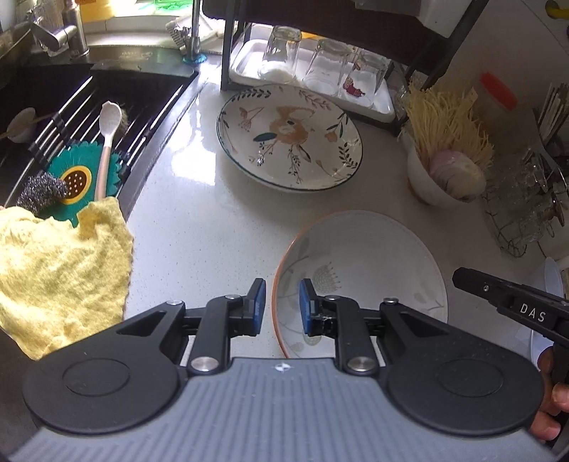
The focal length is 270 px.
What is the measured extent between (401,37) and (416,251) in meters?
0.33

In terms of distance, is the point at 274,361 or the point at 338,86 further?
the point at 338,86

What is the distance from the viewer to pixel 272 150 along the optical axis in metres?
0.32

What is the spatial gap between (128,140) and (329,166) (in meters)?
0.34

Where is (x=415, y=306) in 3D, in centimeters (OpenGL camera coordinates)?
(14.3, -9.1, -25.6)

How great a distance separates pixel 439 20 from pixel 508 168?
0.887ft

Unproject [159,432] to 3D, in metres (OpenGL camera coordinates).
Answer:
(-0.024, -0.039, -0.034)

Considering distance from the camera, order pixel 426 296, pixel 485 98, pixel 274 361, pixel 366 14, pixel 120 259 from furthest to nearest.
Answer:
pixel 485 98, pixel 366 14, pixel 426 296, pixel 120 259, pixel 274 361

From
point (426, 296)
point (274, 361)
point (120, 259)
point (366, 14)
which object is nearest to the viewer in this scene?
point (274, 361)

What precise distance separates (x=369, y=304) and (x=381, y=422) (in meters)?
0.23

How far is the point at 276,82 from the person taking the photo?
0.36 m

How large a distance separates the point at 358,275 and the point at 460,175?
17.2cm

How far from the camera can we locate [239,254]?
0.26 m

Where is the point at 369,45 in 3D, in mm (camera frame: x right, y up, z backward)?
(136, 285, -341)

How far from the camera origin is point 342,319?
0.280ft

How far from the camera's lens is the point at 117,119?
0.36 metres

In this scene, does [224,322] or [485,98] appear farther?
[485,98]

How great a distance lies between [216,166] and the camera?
0.993 ft

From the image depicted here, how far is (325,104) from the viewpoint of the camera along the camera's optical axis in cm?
35.7

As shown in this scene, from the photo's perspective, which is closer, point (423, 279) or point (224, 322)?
point (224, 322)

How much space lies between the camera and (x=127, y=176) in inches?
11.36

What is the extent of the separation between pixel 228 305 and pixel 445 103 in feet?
1.14

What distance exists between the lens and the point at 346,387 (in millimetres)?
51
